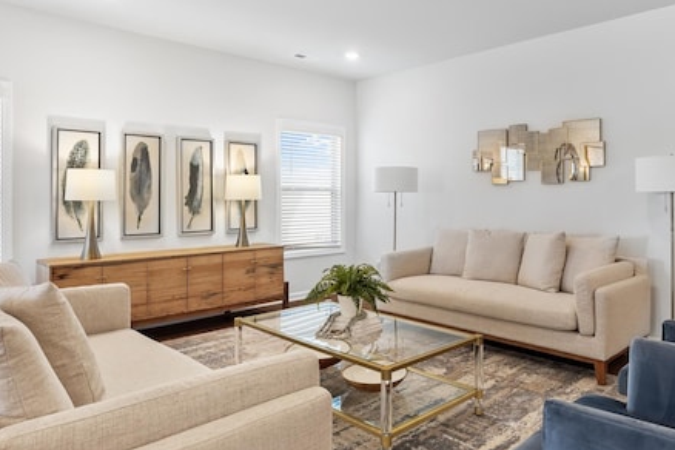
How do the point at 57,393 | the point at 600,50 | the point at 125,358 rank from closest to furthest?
the point at 57,393 → the point at 125,358 → the point at 600,50

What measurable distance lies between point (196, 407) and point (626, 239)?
3750mm

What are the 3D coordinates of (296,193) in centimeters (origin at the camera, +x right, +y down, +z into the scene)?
(-46, -38, 582)

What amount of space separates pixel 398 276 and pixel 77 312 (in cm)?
266

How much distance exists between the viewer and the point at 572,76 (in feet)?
13.6

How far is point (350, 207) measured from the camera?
6333 mm

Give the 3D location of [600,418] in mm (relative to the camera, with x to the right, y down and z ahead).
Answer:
(653, 479, 1162)

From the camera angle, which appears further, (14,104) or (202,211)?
(202,211)

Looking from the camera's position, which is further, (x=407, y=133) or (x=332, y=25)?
(x=407, y=133)

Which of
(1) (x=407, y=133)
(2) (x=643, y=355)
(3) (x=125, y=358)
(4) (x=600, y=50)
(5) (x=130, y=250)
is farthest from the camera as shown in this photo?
(1) (x=407, y=133)

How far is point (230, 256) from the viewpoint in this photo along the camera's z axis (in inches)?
189

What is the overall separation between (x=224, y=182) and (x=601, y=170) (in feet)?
12.0

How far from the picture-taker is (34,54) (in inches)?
165

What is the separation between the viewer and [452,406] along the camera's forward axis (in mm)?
2499

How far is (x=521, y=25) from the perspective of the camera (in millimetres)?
4039

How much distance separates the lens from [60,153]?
4.33 m

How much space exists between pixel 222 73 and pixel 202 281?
216cm

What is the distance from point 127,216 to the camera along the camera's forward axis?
4672 millimetres

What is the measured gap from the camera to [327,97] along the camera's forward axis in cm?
600

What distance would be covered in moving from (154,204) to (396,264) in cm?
236

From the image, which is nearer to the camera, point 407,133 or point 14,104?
point 14,104

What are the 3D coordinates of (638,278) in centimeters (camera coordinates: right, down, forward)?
(228, 40, 345)

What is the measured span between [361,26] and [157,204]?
252cm
